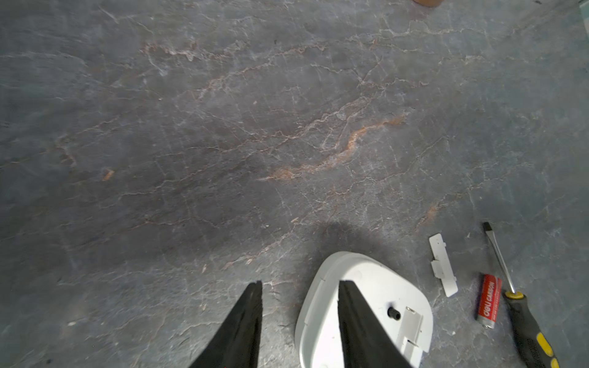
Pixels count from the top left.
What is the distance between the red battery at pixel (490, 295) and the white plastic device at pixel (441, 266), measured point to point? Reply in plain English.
They're about 2.5 inches apart.
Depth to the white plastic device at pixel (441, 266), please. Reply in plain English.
Roughly 8.1 inches.
